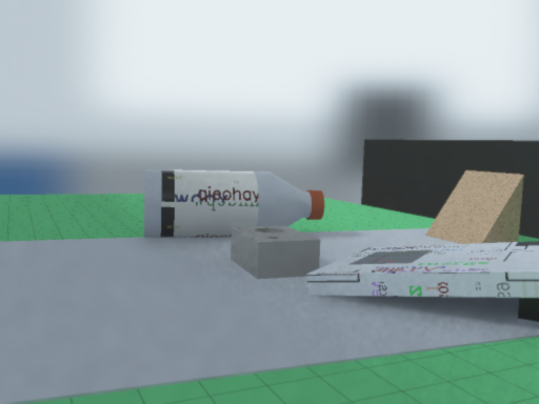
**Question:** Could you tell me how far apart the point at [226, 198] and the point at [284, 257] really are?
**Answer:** Approximately 139 millimetres

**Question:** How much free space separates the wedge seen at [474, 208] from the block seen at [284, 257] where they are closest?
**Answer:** Approximately 198 millimetres

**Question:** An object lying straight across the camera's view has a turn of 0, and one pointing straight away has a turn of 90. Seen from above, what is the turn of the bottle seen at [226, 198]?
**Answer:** Approximately 12 deg

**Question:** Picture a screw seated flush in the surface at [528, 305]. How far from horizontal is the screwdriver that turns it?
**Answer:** Approximately 0 deg

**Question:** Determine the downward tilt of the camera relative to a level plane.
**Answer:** Approximately 6 deg

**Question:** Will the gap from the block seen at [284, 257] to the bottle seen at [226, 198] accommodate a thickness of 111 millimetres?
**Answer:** No

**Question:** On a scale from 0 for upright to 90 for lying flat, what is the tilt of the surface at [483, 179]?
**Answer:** Approximately 37 deg

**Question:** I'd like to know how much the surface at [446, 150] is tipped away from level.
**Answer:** Approximately 90 deg

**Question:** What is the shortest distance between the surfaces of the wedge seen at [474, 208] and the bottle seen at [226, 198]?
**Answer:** Approximately 121 millimetres

